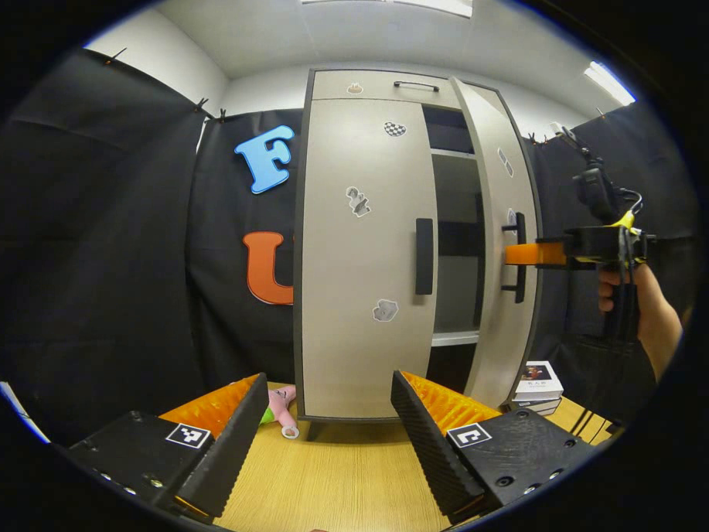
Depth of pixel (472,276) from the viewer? 696 mm.
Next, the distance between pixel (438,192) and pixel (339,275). 465 mm.
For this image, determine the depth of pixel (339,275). 426 mm.
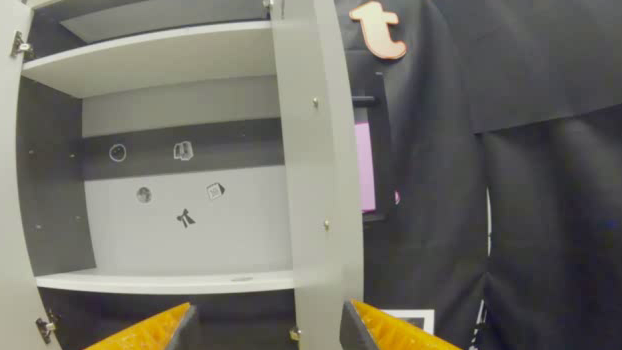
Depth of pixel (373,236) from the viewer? 1036 mm.
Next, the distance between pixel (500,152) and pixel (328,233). 1015 mm.
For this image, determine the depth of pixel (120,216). 653 mm.
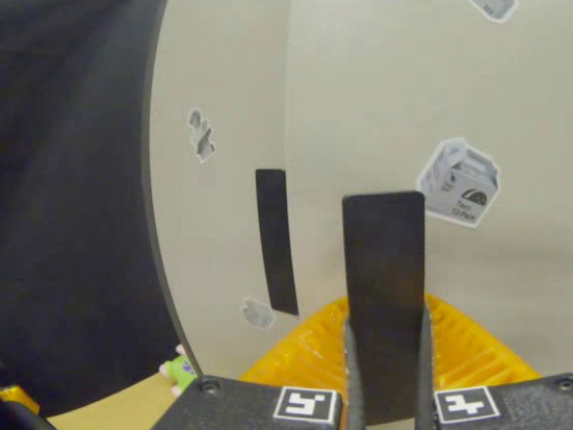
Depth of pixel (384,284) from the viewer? 119 mm.
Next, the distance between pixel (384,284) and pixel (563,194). 150 mm.
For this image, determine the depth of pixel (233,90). 324 mm.
